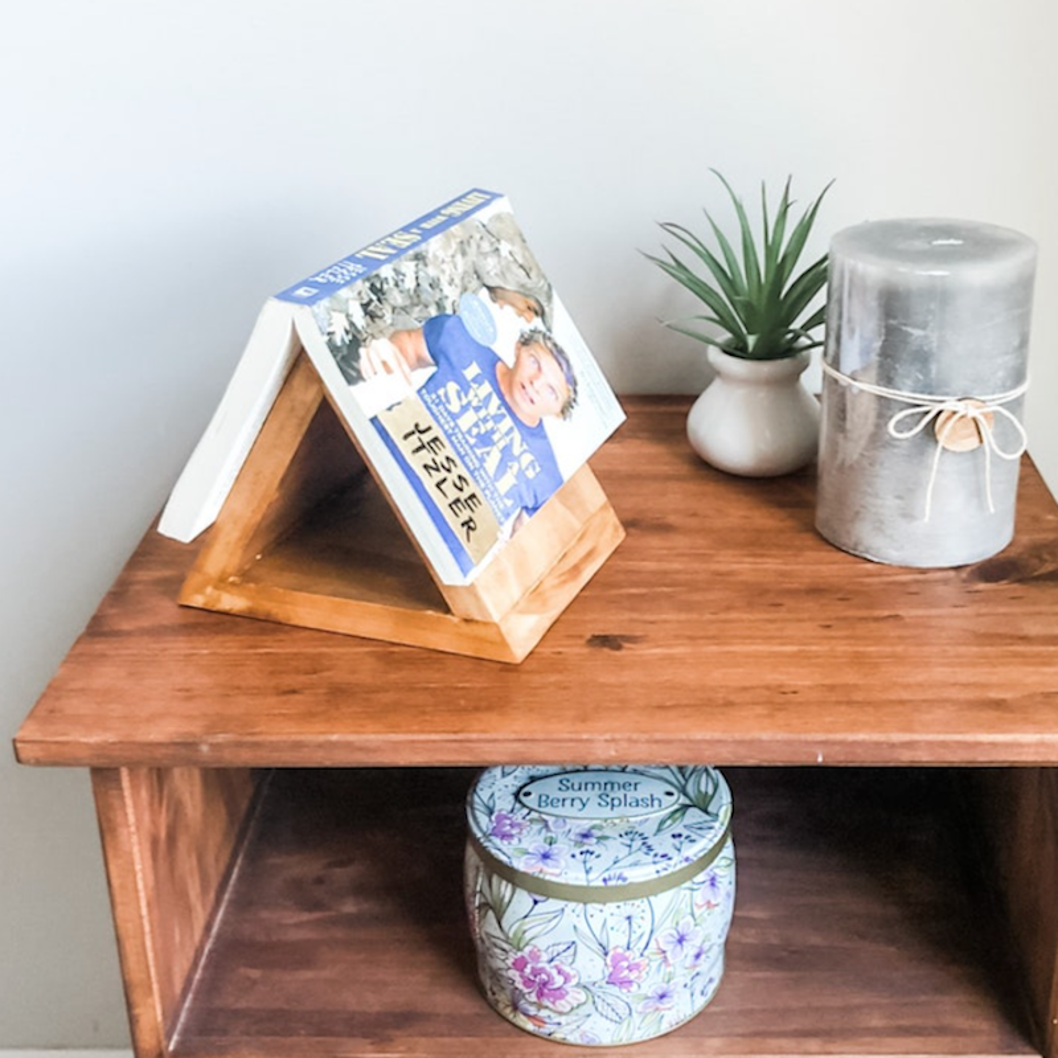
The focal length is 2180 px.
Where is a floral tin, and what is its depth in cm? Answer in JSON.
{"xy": [601, 897], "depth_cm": 93.9}
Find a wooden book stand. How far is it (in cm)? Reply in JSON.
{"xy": [370, 554], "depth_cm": 98.4}
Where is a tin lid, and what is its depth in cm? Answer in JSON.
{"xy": [599, 827], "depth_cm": 96.0}
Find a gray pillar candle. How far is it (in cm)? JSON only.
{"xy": [925, 389], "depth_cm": 94.1}
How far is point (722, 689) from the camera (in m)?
0.887
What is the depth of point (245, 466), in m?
0.932
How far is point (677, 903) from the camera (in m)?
0.947
